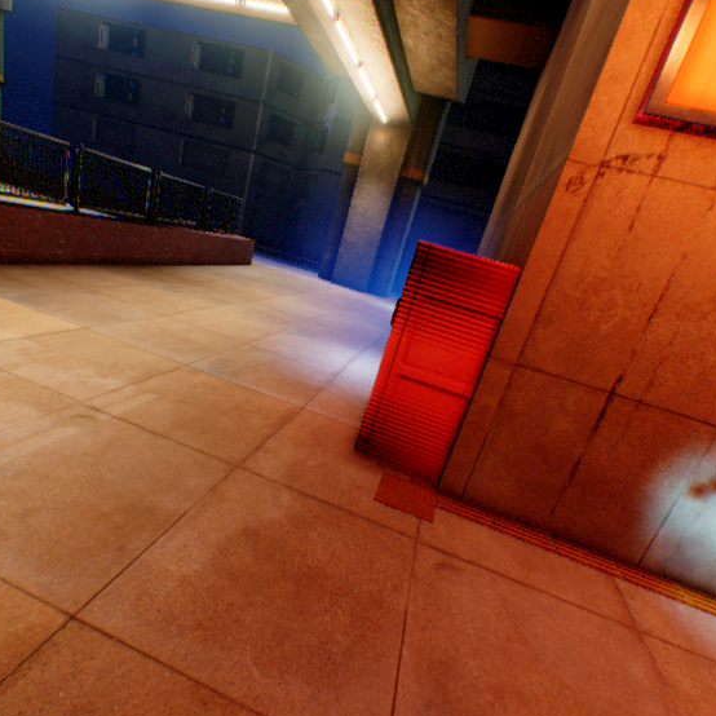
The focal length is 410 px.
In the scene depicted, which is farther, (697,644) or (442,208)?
(442,208)

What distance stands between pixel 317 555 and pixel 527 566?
1.63 meters

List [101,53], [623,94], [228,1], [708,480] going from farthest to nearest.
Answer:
1. [101,53]
2. [228,1]
3. [708,480]
4. [623,94]

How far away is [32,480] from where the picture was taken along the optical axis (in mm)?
2462

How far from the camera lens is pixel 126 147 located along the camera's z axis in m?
30.4

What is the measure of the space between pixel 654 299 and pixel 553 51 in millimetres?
9504

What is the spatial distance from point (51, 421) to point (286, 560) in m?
2.16

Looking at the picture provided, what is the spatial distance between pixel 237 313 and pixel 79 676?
22.6 feet

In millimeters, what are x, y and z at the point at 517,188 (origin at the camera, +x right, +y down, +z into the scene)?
(2384, -2543, 6442)

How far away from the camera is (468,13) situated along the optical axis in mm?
10447

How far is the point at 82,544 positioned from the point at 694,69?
14.6 ft

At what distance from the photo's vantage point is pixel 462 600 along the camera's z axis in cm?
257

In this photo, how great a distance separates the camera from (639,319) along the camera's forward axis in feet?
10.3

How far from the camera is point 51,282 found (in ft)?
21.4

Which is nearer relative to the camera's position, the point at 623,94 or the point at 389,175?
the point at 623,94

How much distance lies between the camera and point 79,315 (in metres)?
5.43

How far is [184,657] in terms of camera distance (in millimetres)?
1754

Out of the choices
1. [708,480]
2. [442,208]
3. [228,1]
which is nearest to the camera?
[708,480]

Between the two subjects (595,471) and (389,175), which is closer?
(595,471)

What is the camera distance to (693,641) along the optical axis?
2.83 metres

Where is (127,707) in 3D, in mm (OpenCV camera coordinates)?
(-897, 1359, 1517)

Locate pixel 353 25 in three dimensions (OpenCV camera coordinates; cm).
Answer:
(-12, -723, 929)

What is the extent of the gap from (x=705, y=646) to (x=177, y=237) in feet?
39.0
